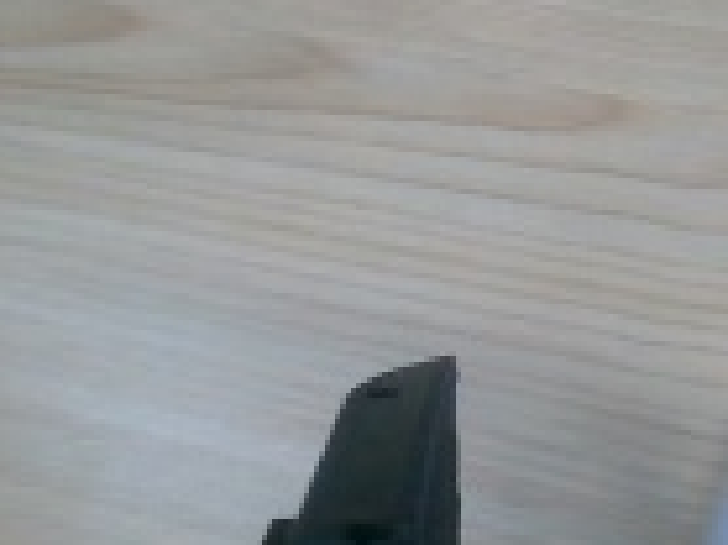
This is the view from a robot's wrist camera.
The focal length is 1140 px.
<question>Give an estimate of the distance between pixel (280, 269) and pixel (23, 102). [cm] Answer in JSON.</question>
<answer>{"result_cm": 5.7}</answer>
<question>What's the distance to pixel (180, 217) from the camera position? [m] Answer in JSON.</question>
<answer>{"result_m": 0.177}</answer>
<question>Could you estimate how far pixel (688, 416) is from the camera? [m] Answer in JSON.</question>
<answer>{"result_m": 0.147}</answer>
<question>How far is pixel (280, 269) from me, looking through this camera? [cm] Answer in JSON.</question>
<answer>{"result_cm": 16.9}</answer>
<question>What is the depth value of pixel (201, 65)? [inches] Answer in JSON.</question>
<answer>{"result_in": 7.7}</answer>
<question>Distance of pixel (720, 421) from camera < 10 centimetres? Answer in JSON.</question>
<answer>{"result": false}</answer>
